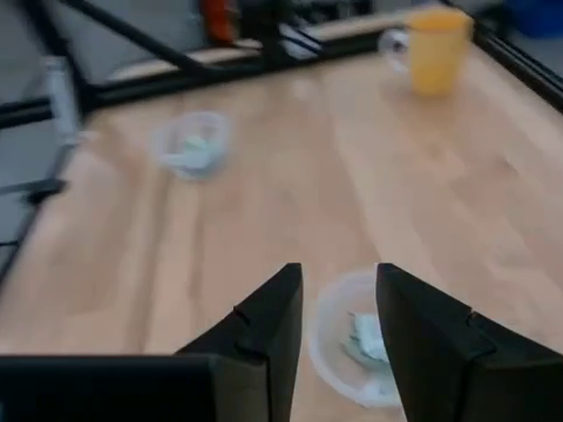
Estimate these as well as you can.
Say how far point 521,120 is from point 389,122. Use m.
~0.170m

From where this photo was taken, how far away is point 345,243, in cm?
~39.1cm

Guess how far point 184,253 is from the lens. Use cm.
~42.2cm

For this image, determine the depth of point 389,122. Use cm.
~53.1cm

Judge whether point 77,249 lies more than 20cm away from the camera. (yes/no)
yes

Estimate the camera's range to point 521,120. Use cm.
~48.3cm

